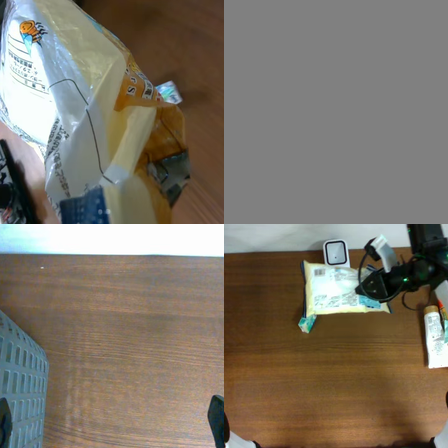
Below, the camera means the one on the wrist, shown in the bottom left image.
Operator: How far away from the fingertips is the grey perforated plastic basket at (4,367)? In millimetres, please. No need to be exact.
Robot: ~195 millimeters
